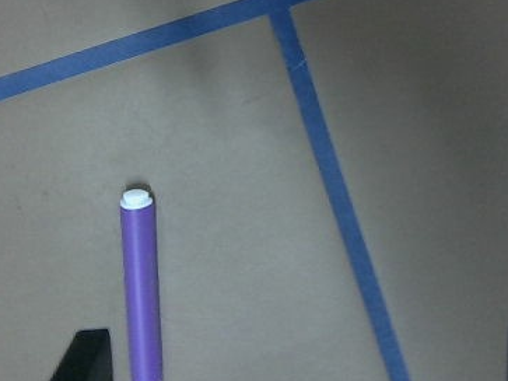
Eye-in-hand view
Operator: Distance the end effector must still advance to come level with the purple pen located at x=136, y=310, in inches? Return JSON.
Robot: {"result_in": 5.6}
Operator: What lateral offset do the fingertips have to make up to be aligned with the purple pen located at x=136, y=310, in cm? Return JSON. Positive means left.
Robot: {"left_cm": 7.0}
